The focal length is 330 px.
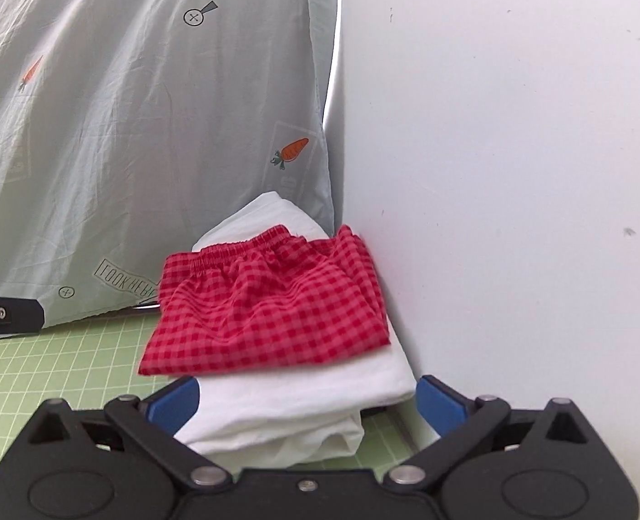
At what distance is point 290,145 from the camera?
475mm

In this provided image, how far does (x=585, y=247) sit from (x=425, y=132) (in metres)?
0.171

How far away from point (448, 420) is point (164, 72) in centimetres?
48.0

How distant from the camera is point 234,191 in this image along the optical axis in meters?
0.480

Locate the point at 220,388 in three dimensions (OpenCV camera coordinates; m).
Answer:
(-0.092, 0.119, 0.287)

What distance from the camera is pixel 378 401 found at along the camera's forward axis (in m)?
0.276

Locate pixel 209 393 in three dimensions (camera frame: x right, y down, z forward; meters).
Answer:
(-0.103, 0.124, 0.285)

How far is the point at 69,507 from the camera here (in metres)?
0.032

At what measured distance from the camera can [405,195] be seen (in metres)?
0.312

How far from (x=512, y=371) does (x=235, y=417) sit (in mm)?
225

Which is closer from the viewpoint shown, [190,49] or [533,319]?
[533,319]

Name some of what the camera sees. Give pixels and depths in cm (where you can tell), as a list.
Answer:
- folded red gingham shorts (267, 306)
- folded white cloth (304, 402): 27.1 cm

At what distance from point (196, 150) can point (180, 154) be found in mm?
23

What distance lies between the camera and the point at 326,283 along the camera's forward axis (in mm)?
349

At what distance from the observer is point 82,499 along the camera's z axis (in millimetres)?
35

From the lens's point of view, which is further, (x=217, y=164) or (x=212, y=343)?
(x=217, y=164)

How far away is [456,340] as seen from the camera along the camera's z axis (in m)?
0.250

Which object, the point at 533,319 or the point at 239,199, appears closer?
the point at 533,319
